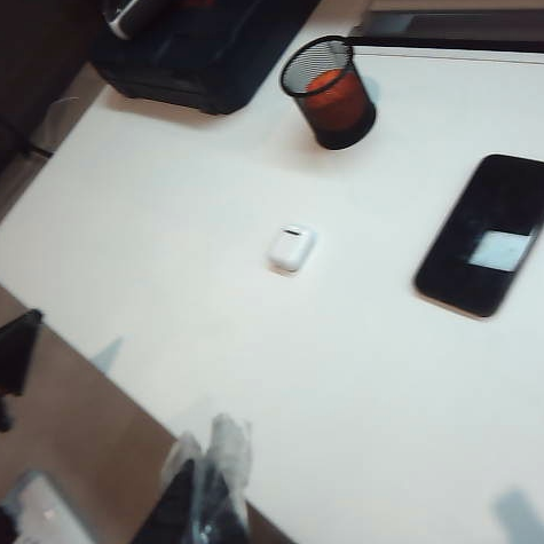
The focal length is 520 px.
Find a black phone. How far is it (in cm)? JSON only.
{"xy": [487, 237], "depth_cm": 48.4}
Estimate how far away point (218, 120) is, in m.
0.806
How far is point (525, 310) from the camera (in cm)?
44.8
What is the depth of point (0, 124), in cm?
263.1
